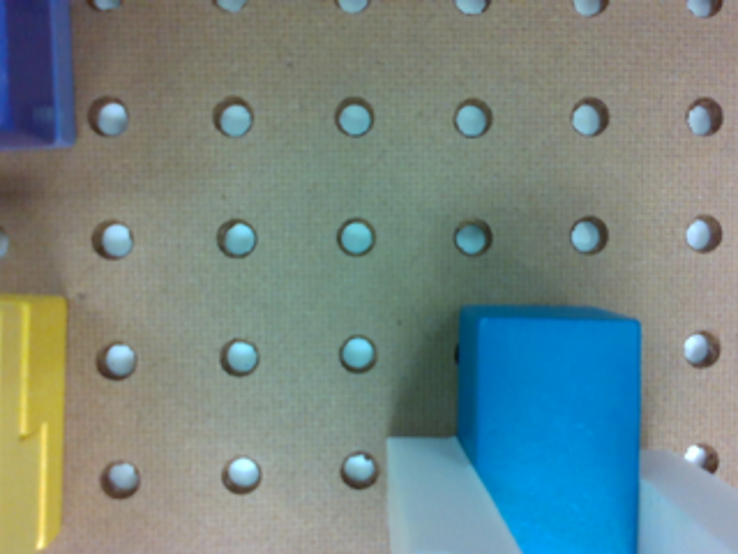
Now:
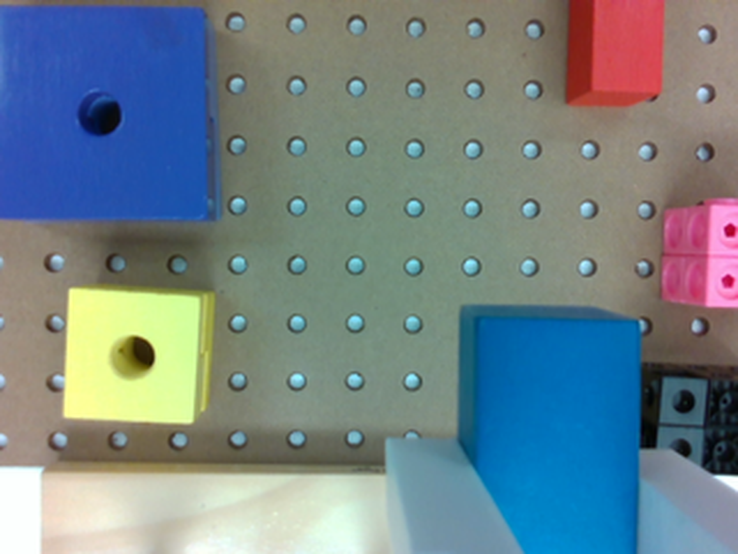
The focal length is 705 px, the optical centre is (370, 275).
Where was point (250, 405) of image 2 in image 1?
[146, 525]
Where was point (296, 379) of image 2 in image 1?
[241, 471]
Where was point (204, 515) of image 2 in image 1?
out of view
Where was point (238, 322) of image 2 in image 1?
[119, 357]
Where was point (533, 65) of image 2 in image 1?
out of view
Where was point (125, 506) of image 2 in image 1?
out of view
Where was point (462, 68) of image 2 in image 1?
out of view
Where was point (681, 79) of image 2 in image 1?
out of view
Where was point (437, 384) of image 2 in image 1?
hidden
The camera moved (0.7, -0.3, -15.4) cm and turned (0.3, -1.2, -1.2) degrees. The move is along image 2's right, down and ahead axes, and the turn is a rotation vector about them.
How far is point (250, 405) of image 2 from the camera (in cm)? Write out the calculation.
In image 1: (146, 525)
Lens distortion: small
With the camera's turn undone = (146, 525) rotated by (-0.3, 1.2, 1.2) degrees = (157, 523)
Disparity in y = 523 − 405 = 118 px
Pixels from centre = 523 − 275 = 248 px
Depth = (focal length × move down − pixels from centre × move ahead) ÷ disparity = (705 × (-0.3) − 248 × (-15.4)) ÷ 118 = (-211.5 − (-3819.2)) ÷ 118 = 3607.7 ÷ 118 = 30.6 cm
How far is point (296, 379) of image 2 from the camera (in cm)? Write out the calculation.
In image 1: (241, 471)
Lens distortion: small
With the camera's turn undone = (241, 471) rotated by (-0.3, 1.2, 1.2) degrees = (252, 472)
Disparity in y = 472 − 379 = 93 px
Pixels from centre = 472 − 275 = 197 px
Depth = (focal length × move down − pixels from centre × move ahead) ÷ disparity = (705 × (-0.3) − 197 × (-15.4)) ÷ 93 = (-211.5 − (-3033.8)) ÷ 93 = 2822.3 ÷ 93 = 30.3 cm
